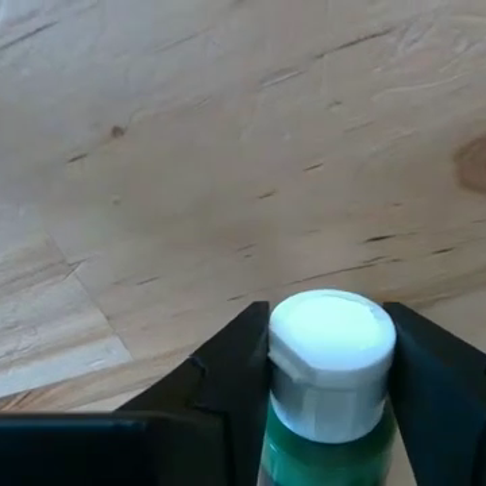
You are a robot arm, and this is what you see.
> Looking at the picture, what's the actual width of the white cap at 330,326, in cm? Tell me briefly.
The width across the white cap at 330,326 works out to 2.2 cm.
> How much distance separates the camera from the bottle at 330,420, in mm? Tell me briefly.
Relative to the camera, the bottle at 330,420 sits at a depth of 87 mm.
